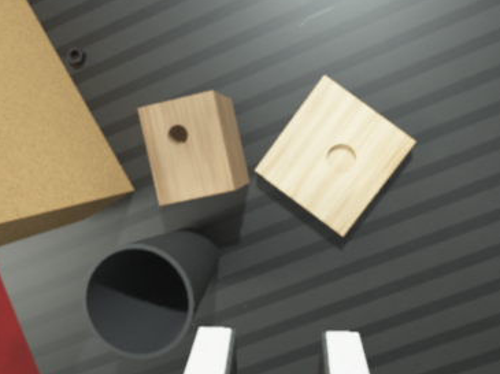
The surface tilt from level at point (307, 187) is 0 deg.
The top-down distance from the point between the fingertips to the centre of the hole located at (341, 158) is 53 mm.
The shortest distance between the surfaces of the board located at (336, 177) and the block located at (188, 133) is 10 mm.
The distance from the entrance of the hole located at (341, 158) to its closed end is 6 mm.
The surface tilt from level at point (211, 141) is 0 deg.
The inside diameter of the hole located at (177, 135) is 15 mm.
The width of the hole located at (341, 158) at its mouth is 24 mm.
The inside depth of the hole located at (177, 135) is 16 mm.
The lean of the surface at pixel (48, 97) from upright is 0 deg.
